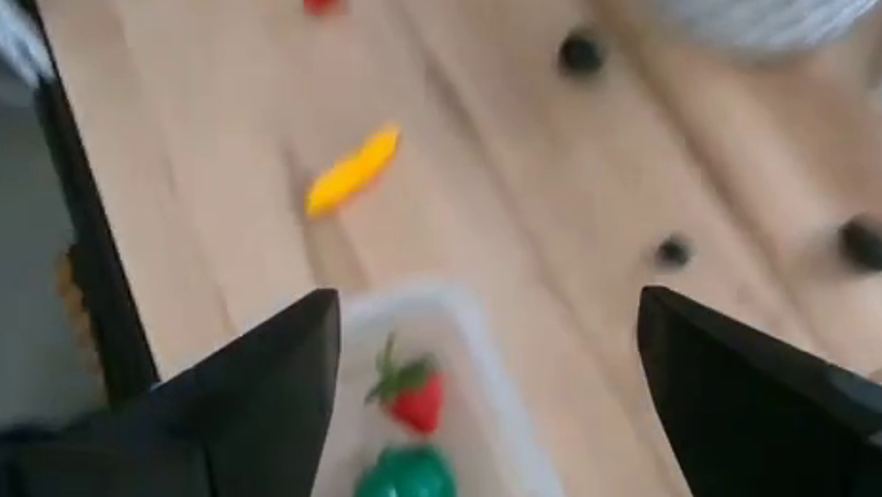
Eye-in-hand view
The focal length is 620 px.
fingertip plane to the red strawberry-like berry at (415, 394): 5.9 inches.
the red strawberry-like berry at (415, 394) lateral side: Left.
